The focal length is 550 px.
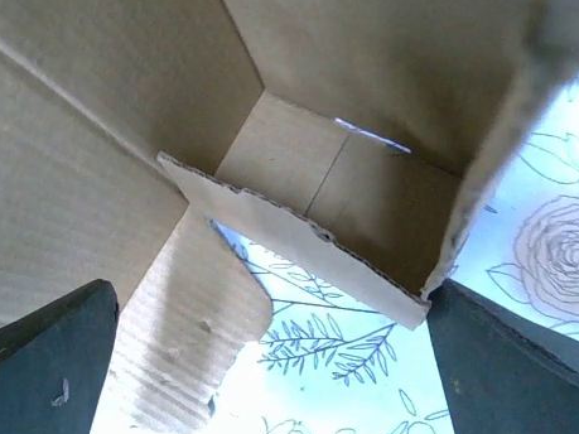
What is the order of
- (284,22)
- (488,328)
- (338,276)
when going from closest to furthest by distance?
(488,328) → (284,22) → (338,276)

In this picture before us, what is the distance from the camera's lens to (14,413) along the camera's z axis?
0.295 ft

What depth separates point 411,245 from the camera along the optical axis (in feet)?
0.593

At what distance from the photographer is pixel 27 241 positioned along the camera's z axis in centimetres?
13.5

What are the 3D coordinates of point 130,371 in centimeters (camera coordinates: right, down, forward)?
(-5.9, 5.7, 20.0)

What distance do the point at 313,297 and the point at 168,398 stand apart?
0.215ft

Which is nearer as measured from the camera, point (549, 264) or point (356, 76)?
point (356, 76)

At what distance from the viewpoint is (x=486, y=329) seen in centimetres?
10.9

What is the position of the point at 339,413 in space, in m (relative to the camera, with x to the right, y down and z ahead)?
(0.017, 0.067, 0.185)

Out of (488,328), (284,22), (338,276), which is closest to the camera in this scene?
(488,328)

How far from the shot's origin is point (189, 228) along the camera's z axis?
20.2 centimetres

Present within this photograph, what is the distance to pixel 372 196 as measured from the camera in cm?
18.6

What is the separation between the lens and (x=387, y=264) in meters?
0.181

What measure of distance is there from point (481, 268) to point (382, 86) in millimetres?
71

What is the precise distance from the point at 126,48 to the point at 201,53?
30mm

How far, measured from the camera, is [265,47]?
0.166 m

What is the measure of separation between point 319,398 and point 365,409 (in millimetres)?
16

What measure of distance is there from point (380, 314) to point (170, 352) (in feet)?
0.253

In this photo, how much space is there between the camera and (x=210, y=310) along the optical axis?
0.198 m

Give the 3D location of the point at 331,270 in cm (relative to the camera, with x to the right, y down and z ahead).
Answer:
(1.3, 1.6, 16.7)

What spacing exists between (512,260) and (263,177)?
8.8 cm

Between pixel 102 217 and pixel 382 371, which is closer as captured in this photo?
pixel 102 217

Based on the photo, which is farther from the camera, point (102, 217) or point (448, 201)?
point (448, 201)
